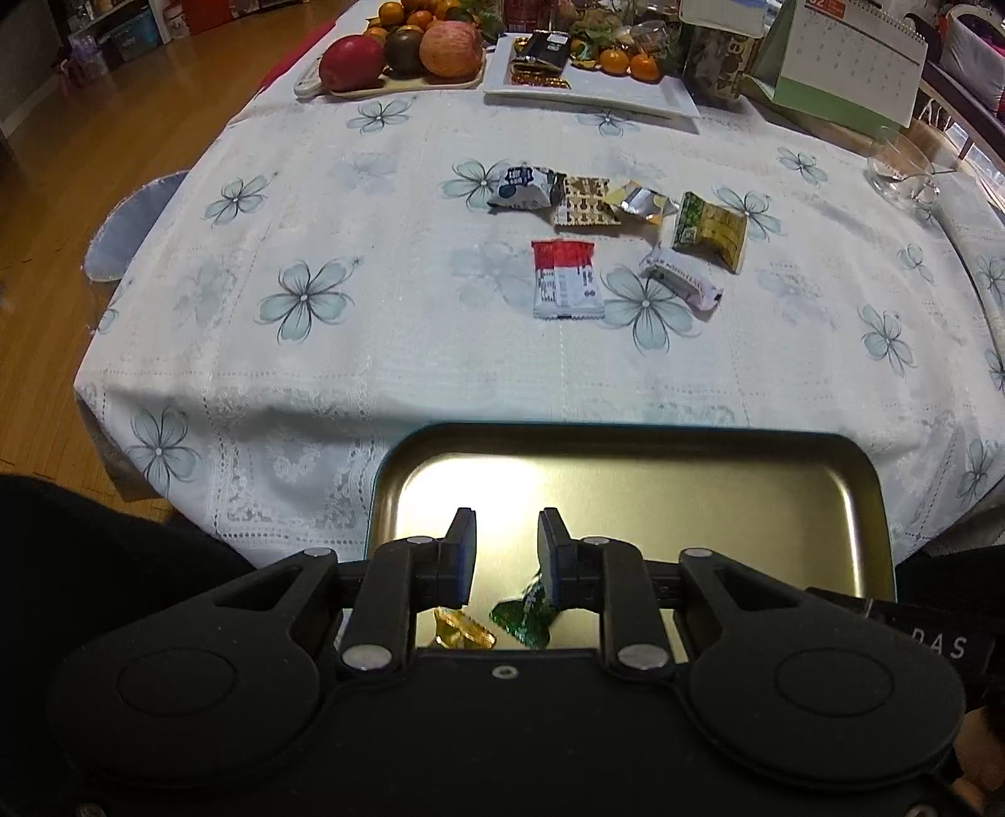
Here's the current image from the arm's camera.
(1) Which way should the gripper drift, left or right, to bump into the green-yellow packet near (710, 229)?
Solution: right
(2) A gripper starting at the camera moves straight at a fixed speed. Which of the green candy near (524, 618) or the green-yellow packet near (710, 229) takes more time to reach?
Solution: the green-yellow packet
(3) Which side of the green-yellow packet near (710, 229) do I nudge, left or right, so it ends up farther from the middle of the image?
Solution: left
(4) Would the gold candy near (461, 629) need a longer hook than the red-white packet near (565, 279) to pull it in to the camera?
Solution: no
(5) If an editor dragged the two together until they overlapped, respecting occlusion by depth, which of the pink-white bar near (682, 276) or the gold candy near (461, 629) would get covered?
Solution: the pink-white bar
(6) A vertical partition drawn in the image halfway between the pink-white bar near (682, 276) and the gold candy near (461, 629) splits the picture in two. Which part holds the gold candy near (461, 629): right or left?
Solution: left
